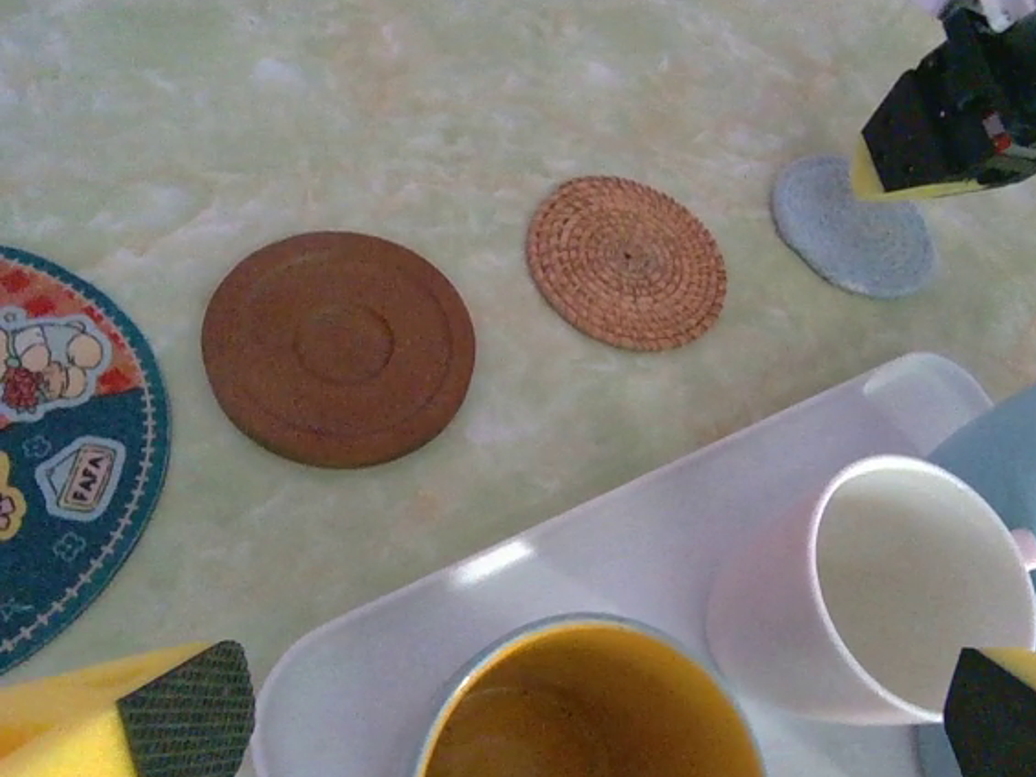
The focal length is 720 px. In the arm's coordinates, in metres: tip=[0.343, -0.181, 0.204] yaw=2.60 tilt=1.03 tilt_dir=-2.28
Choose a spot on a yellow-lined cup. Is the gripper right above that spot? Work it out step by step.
Yellow-lined cup: pixel (587, 770)
Going straight down, the gripper lands at: (452, 734)
Offset right in the picture ≈ 0.049 m
Offset up in the picture ≈ -0.010 m
Picture right, in the arm's axes = (cos(yaw), sin(yaw)) = (cos(2.60), sin(2.60)) = (-0.857, 0.516)
Picture up, in the arm's axes = (-sin(yaw), cos(yaw)) = (-0.516, -0.857)
Move = offset right × picture right + offset up × picture up = 0.049 × (-0.857, 0.516) + (-0.010) × (-0.516, -0.857) = (-0.037, 0.034) m
New position = tip + move = (0.343, -0.181) + (-0.037, 0.034) = (0.306, -0.147) m
Length of the move = √((-0.037)² + 0.034²) = 0.050 m
Lined up (within 0.02 m)? 0.050 ≥ 0.02, so no
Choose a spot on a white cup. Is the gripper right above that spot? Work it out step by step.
White cup: pixel (908, 587)
Going straight down, the gripper lands at: (452, 734)
Offset right in the picture ≈ 0.156 m
Offset up in the picture ≈ 0.053 m
Picture right, in the arm's axes = (cos(yaw), sin(yaw)) = (cos(2.60), sin(2.60)) = (-0.857, 0.516)
Picture up, in the arm's axes = (-sin(yaw), cos(yaw)) = (-0.516, -0.857)
Move = offset right × picture right + offset up × picture up = 0.156 × (-0.857, 0.516) + 0.053 × (-0.516, -0.857) = (-0.161, 0.035) m
New position = tip + move = (0.343, -0.181) + (-0.161, 0.035) = (0.182, -0.146) m
Length of the move = √((-0.161)² + 0.035²) = 0.165 m
Lined up (within 0.02 m)? 0.165 ≥ 0.02, so no
